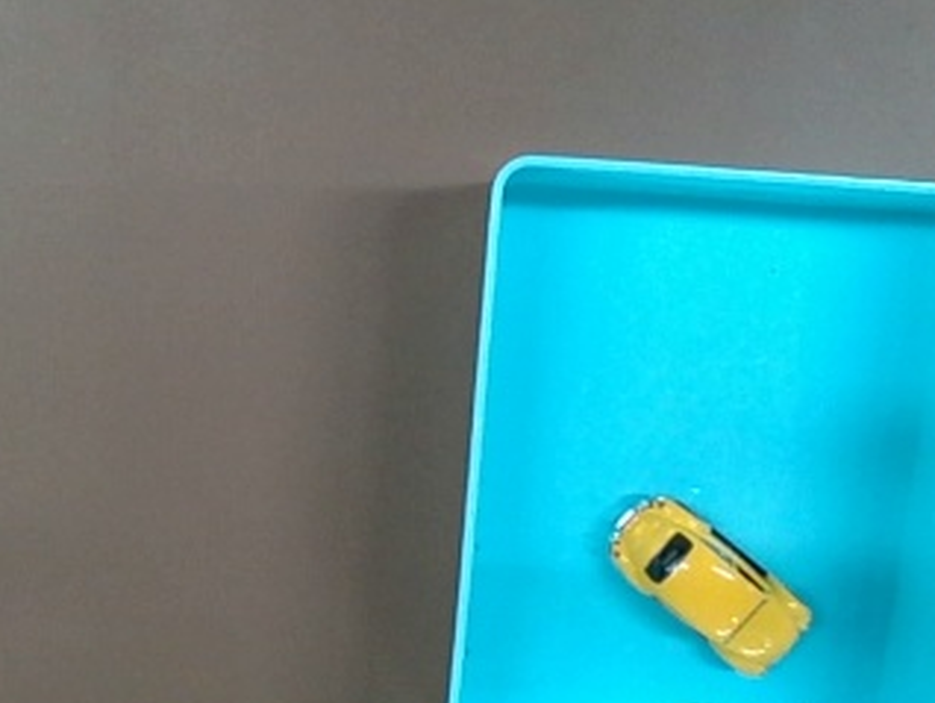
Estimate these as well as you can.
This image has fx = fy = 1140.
Width-wise, the yellow beetle car comes in at 4.2 cm.
The longest visible dimension of the yellow beetle car is 10.4 cm.
From the look of it, the turquoise bin is 55.6 cm from the camera.
In this image, the depth of the yellow beetle car is roughly 54.4 cm.
